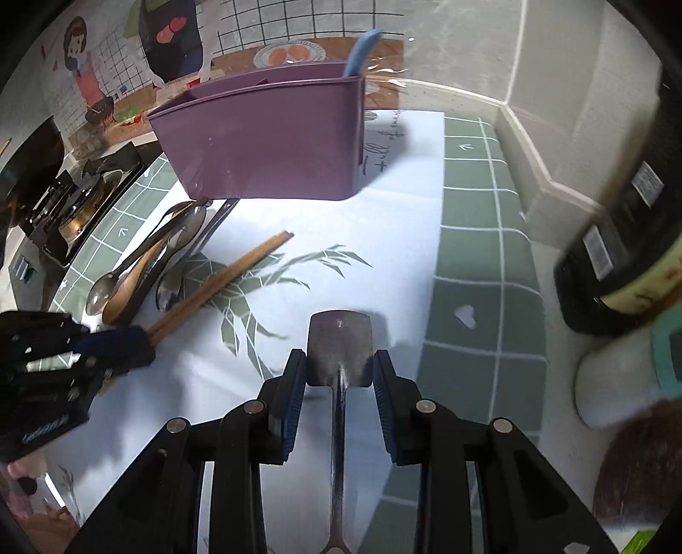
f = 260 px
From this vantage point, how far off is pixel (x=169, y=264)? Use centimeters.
About 19.4 cm.
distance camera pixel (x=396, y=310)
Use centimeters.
About 16.1 cm.
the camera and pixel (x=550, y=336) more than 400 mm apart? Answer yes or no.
No.
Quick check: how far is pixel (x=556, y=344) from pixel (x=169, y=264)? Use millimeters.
About 318 mm.
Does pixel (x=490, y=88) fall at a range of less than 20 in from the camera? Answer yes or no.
Yes.
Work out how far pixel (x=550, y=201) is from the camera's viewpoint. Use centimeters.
About 15.0 cm.
